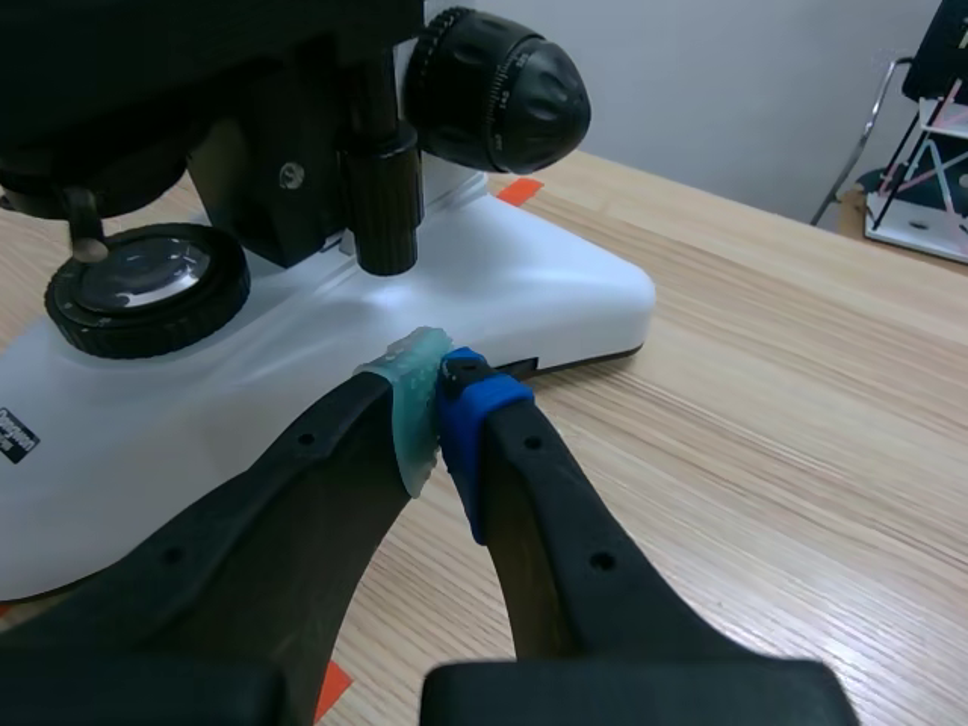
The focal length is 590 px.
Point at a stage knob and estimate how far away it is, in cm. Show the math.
Pixel: (495, 97)
Edges: (408, 67), (587, 127)
Span in the image = √((587 - 408)² + (127 - 67)²) = 189 px
Actual span ≈ 6.7 cm
Distance = focal length × actual span / span in the image = 590 × 6.7 / 189 = 20.9 cm
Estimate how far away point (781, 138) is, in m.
1.14
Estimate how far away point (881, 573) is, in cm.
22.4
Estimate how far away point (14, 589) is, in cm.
19.2
